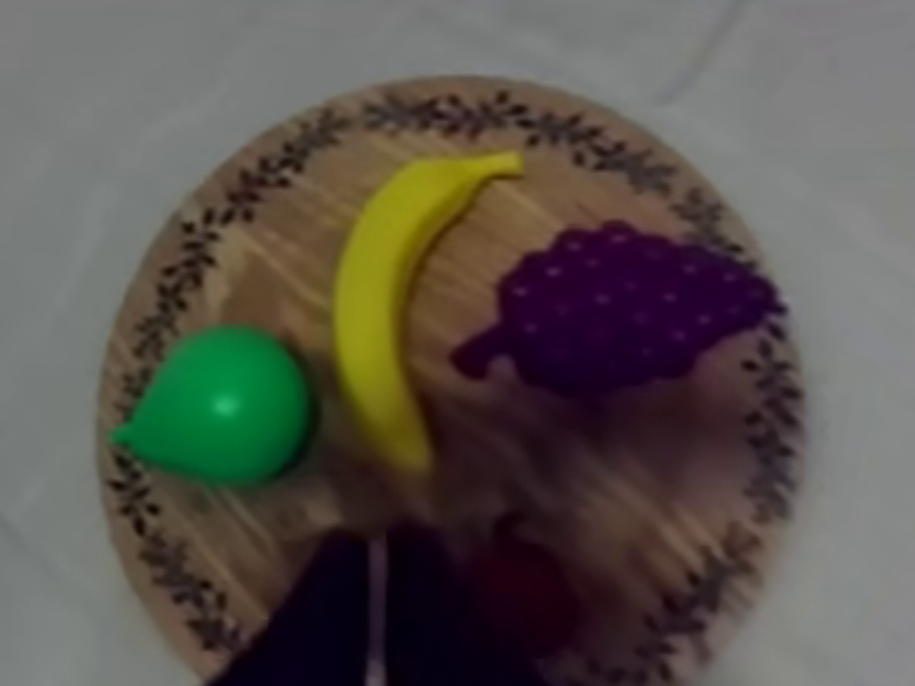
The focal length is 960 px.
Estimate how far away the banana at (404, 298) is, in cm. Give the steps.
True size ≈ 12.4 cm
Opposite edges: (364, 434), (447, 159)
Apparent size = √((447 - 364)² + (434 - 159)²) = 287 px
Depth = focal length × true size / apparent size = 960 × 12.4 / 287 = 41.5 cm
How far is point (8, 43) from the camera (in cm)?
49.5
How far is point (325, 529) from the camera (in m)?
0.401
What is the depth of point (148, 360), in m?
0.427
